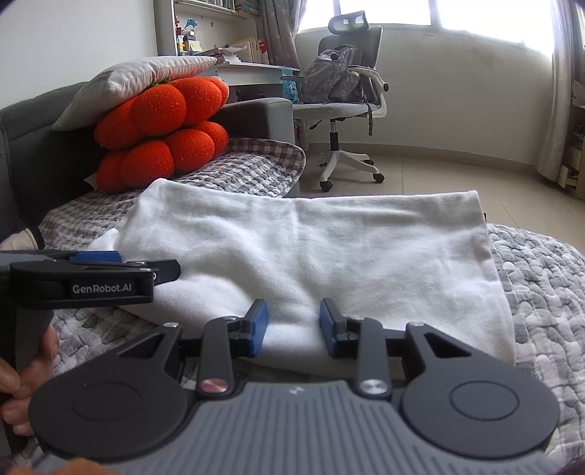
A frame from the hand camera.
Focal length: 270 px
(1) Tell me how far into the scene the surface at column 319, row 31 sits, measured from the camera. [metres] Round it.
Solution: 1.63 metres
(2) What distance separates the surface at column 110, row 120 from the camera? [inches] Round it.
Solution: 18 inches
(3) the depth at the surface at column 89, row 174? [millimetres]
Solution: 592 millimetres
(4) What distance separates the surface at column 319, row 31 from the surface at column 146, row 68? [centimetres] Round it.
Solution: 177 centimetres
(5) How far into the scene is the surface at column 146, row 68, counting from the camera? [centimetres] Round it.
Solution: 46 centimetres
